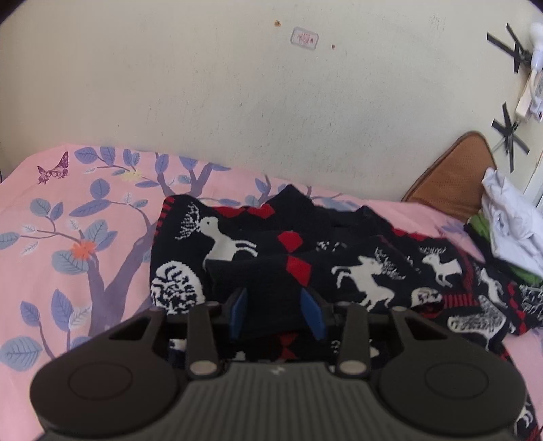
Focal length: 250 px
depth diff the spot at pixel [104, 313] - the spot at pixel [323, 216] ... -5 inches
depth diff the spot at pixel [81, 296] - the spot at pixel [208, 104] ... -6 inches
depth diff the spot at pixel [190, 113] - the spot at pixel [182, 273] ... 5 inches
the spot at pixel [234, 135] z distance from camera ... 12 inches
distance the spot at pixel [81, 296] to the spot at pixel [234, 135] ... 10 inches
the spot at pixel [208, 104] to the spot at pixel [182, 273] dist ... 9 inches
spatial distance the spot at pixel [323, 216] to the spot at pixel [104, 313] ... 9 inches
